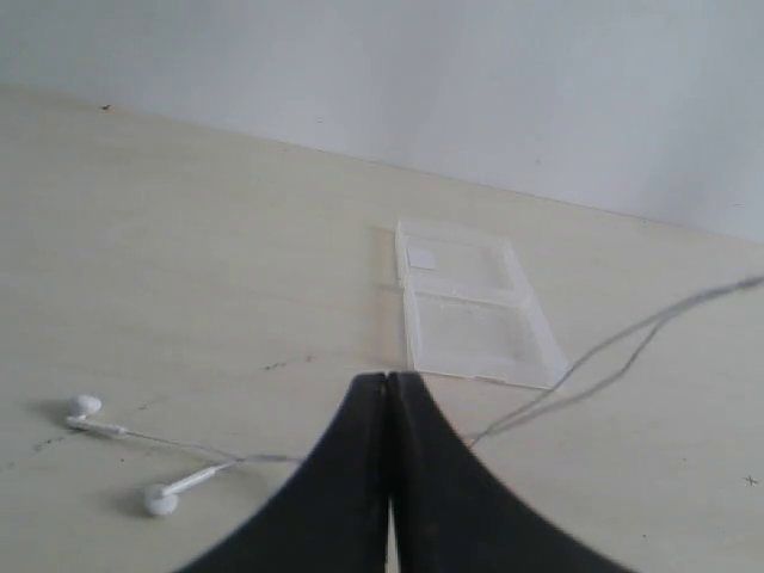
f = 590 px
Would moving the gripper 0.091 metres in its pointing direction leave it still before the earbuds at (x=84, y=405)?
(a) No
(b) Yes
b

Q: lateral offset of the earbuds at (x=84, y=405) from the end effector's fingertips.
(a) 0.162 metres to the left
(b) 0.162 metres to the right
a

How far forward of the tool tip is the case at (x=479, y=322), along the tool axis?
(a) 0.316 metres
(b) 0.683 metres
a

Is the case at (x=479, y=322) to the gripper's left or to its right?
(a) left
(b) right
b

